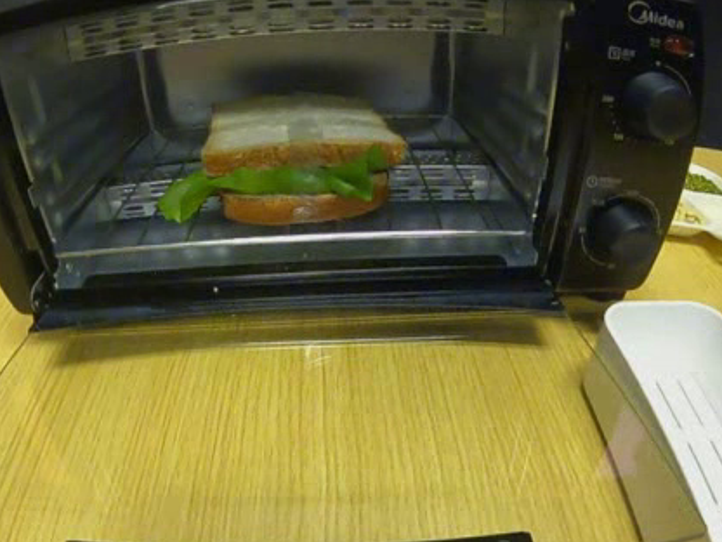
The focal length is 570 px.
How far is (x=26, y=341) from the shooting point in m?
0.273

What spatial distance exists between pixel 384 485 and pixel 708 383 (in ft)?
0.558

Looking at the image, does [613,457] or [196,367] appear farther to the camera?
[196,367]

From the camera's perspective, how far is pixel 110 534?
172 mm

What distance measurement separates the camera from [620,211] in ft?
0.786

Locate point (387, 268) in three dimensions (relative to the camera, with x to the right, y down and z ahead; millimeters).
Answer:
(13, -2, 263)

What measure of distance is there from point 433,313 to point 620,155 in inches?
5.21

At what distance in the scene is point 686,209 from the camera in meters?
0.358

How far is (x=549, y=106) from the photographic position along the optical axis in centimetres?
22.8

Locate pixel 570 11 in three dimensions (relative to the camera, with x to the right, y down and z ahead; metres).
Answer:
(0.085, -0.125, 0.195)

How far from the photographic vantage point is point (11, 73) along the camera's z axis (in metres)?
0.205

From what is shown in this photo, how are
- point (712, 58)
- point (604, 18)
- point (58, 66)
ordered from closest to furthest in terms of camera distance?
point (604, 18) < point (58, 66) < point (712, 58)

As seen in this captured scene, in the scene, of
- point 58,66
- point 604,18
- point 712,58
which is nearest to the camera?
point 604,18

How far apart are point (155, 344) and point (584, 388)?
0.215 metres

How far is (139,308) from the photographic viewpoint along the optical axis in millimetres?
260

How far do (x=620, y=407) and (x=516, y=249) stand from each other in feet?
0.332

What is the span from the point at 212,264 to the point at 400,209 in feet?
0.325

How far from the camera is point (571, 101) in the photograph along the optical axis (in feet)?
0.714

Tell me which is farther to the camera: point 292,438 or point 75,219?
point 75,219

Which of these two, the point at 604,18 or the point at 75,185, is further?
the point at 75,185

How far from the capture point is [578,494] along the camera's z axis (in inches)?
7.47

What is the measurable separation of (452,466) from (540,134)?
17.1cm

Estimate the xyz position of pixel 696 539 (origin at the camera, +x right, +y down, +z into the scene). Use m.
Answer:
(0.115, 0.095, 0.139)
